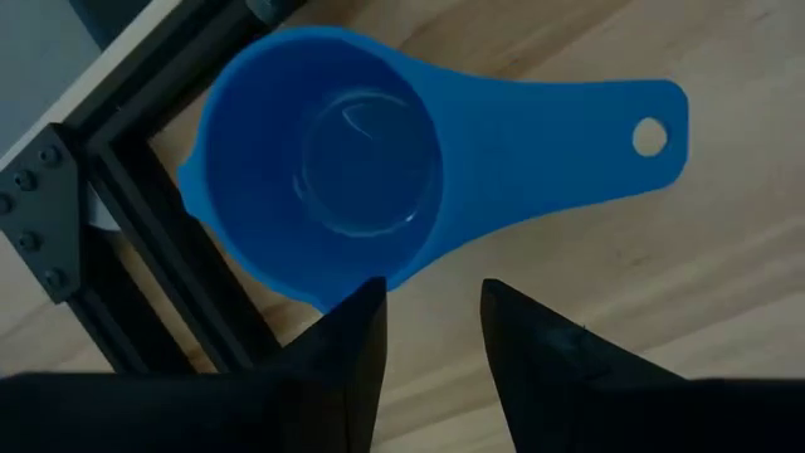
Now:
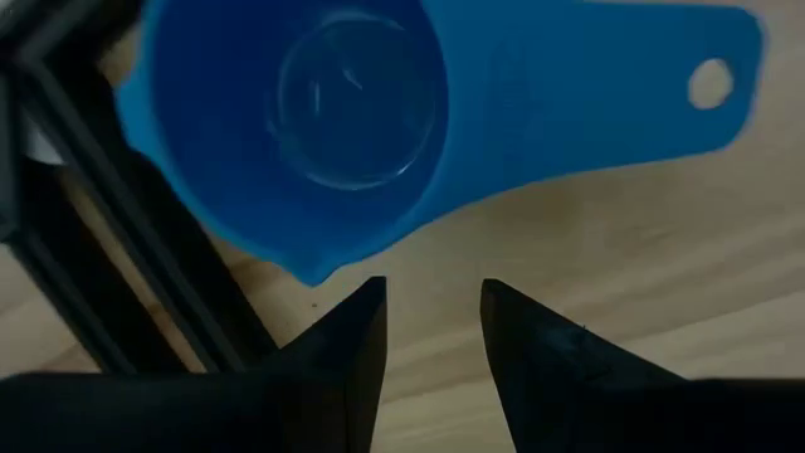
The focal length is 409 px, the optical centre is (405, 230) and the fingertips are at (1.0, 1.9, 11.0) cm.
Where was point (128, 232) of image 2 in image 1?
[174, 283]
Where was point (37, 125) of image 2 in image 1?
[100, 198]
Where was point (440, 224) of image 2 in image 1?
[447, 260]
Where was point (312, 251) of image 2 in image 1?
[334, 288]
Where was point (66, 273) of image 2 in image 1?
[118, 326]
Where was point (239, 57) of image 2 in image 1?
[273, 134]
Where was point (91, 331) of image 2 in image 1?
[134, 372]
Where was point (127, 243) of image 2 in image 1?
[171, 293]
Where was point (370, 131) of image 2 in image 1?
[380, 186]
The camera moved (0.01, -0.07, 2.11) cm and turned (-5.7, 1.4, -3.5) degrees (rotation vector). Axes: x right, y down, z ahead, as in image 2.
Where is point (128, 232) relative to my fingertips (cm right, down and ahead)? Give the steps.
Same point in image 1: (174, 283)
Lens distortion: small
With the camera's turn undone = (174, 283) rotated by (5.7, -1.4, 3.5) degrees = (161, 228)
Disparity in x = 161 − 128 = 33 px
Pixels from centre = 161 − 405 = -244 px
Depth = (focal length × move right − pixels from centre × move ahead) / disparity = (409 × 0.01 − (-244) × 2.11) / 33 = (4.09 − (-514.84)) / 33 = 518.93 / 33 = 15.7 cm
Right of the camera ≈ -10.8 cm
Down from the camera ≈ 0.1 cm
Offset = (right, down, depth) − fingertips = (-10.8, 0.1, 15.7) − (1.0, 1.9, 11.0) = (-11.8, -1.8, 4.7) cm
Is that point where the fingertips would close? no
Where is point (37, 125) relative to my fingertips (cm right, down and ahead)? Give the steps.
Same point in image 1: (100, 198)
Lens distortion: small
With the camera's turn undone = (100, 198) rotated by (5.7, -1.4, 3.5) degrees = (83, 136)
Disparity in x = 83 − 37 = 46 px
Pixels from centre = 83 − 405 = -322 px
Depth = (focal length × move right − pixels from centre × move ahead) / disparity = (409 × 0.01 − (-322) × 2.11) / 46 = (4.09 − (-679.42)) / 46 = 683.51 / 46 = 14.9 cm
Right of the camera ≈ -13.6 cm
Down from the camera ≈ -3.9 cm
Offset = (right, down, depth) − fingertips = (-13.6, -3.9, 14.9) − (1.0, 1.9, 11.0) = (-14.6, -5.8, 3.9) cm
Is that point where the fingertips would close? no
